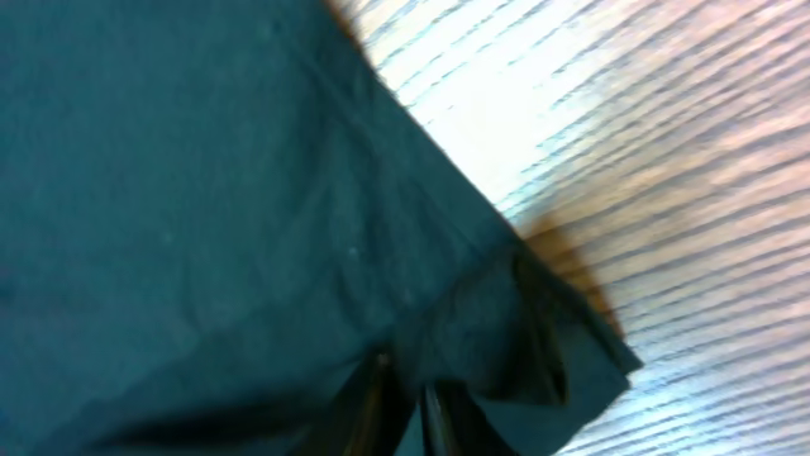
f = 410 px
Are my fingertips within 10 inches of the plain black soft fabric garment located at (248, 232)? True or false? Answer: true
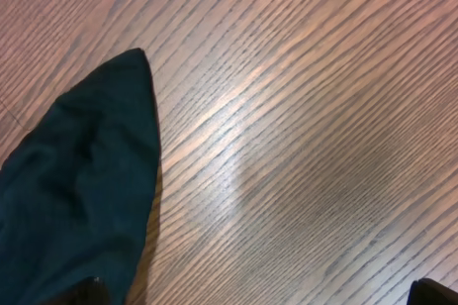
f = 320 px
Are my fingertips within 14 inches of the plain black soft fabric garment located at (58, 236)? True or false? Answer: true
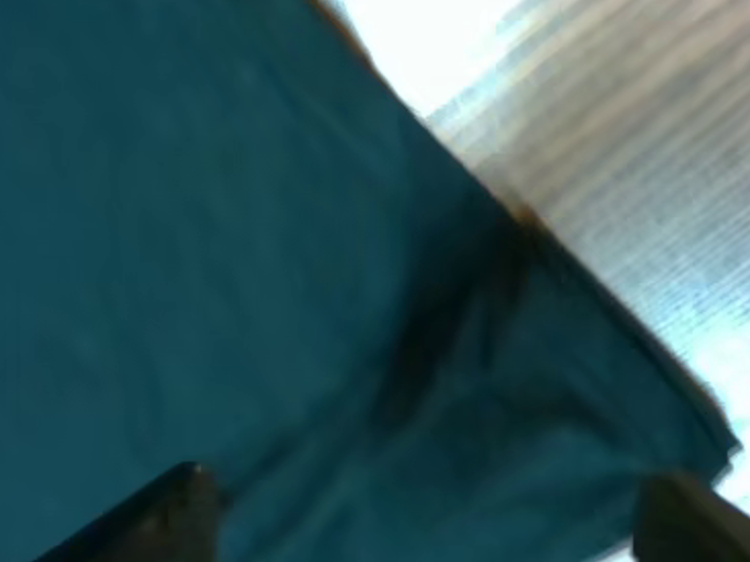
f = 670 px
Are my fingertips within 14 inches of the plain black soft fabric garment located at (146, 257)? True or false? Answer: true
